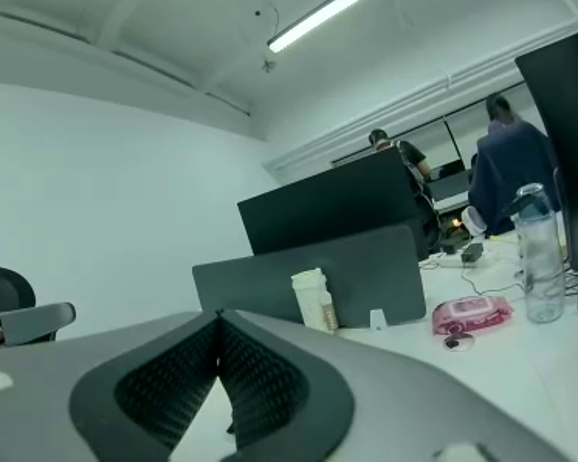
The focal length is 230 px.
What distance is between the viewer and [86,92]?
1.345 metres

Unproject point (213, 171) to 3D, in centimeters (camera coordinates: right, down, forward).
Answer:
(-86.4, -69.1, 254.6)

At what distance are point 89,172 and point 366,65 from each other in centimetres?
361.4

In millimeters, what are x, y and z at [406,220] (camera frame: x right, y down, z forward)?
(361, -24, 723)

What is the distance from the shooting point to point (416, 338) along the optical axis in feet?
1.740

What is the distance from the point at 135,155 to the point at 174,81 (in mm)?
1462

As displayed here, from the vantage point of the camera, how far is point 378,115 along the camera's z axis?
2.960 m

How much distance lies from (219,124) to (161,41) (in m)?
1.394

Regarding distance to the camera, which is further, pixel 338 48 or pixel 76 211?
pixel 338 48

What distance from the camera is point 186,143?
90.08 inches

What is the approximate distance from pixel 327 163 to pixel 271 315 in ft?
10.324

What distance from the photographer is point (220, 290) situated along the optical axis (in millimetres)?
882

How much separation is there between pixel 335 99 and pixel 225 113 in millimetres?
1698

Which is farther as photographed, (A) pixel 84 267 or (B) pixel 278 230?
(A) pixel 84 267

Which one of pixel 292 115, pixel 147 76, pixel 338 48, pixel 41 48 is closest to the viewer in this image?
pixel 41 48

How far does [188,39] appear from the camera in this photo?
209.3 centimetres

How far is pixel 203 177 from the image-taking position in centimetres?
237.9

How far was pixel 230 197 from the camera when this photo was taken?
2676 mm

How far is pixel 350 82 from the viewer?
3033 mm

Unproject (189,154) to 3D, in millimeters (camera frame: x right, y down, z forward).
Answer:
(-1058, -835, 2287)

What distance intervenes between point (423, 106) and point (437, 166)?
1018 mm

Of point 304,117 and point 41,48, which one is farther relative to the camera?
point 304,117

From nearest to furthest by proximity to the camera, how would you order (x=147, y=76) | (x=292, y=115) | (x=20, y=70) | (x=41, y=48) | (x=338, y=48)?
(x=20, y=70) < (x=41, y=48) < (x=147, y=76) < (x=338, y=48) < (x=292, y=115)
